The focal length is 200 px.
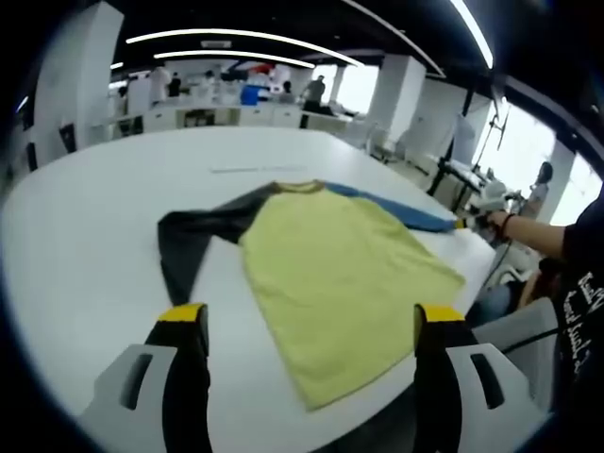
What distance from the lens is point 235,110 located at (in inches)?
85.60

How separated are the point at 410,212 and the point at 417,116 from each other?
16.391 feet

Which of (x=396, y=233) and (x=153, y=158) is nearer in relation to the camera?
(x=396, y=233)

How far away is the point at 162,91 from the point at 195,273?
4.373 m

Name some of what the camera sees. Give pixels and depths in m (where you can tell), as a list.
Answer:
- garment (330,255): 0.322 m
- white bench (85,236)

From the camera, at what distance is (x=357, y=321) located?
23.2cm

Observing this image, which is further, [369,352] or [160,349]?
[369,352]

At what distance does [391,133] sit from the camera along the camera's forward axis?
3904mm

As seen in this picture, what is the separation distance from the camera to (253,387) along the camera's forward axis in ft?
0.470

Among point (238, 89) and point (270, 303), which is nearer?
point (270, 303)

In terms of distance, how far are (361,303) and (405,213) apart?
342 mm

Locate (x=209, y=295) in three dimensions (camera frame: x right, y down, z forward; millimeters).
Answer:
(-126, 93, 219)

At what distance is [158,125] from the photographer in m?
1.544

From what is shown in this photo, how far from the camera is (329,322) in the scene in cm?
22.6

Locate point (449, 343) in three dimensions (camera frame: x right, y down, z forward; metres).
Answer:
(0.064, 0.055, 0.063)

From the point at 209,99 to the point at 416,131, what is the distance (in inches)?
179.76

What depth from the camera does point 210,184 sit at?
0.428 meters

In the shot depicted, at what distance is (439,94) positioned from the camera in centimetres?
334.6
